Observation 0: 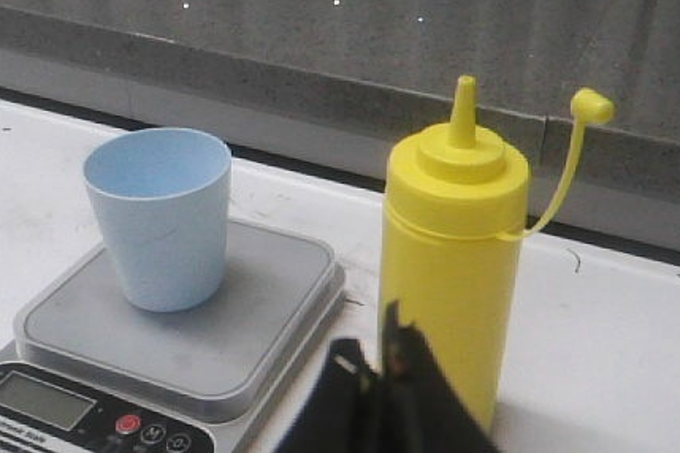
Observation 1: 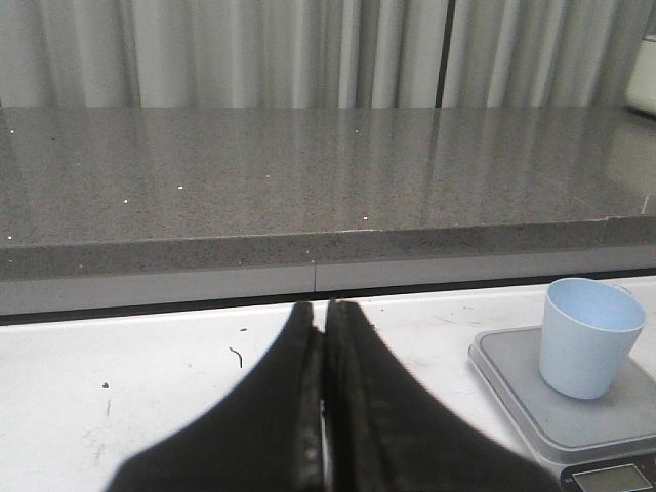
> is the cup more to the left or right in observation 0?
Left
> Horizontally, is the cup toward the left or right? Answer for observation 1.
Right
